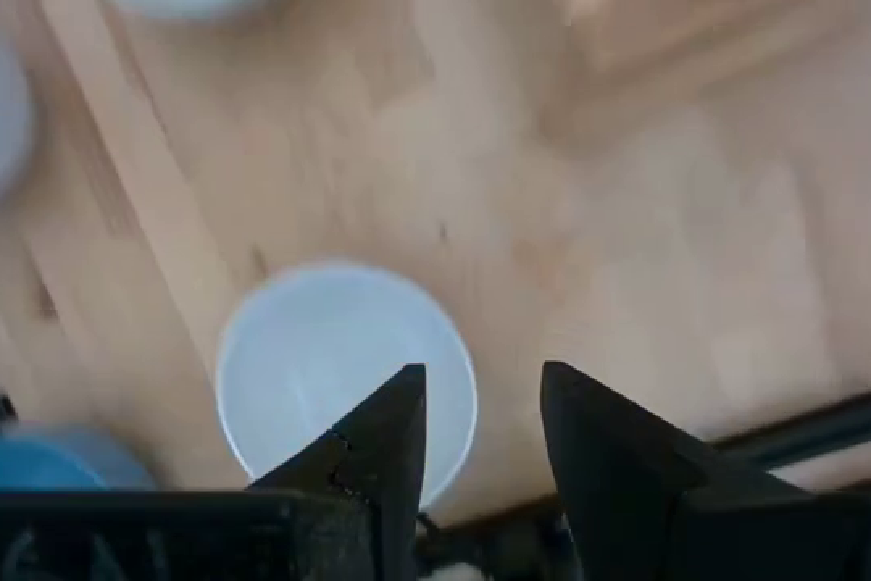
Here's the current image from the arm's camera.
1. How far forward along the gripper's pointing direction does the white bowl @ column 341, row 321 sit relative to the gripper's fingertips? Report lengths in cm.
Counting only the direction the gripper points, the white bowl @ column 341, row 321 is ahead of the jaw tips by 23 cm.
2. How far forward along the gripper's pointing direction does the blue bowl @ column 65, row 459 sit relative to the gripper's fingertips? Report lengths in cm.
Counting only the direction the gripper points, the blue bowl @ column 65, row 459 is ahead of the jaw tips by 18 cm.
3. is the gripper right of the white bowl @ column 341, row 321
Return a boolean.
true
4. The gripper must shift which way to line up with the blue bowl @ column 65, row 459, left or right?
To center on the blue bowl @ column 65, row 459, the arm must translate left.
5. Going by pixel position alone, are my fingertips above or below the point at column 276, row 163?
The fingertips appear below the point at column 276, row 163 in the photo.
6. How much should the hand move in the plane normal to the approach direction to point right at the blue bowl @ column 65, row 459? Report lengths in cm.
The alignment correction needed for the blue bowl @ column 65, row 459 in gripper coordinates is 25 cm to the left and 17 cm down.
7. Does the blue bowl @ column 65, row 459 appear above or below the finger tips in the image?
In the image, the blue bowl @ column 65, row 459 is below the finger tips.
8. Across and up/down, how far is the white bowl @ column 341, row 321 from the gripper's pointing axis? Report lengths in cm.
The sideways and vertical offset from the gripper's axis to the white bowl @ column 341, row 321 is 7 cm to the left and 9 cm down.
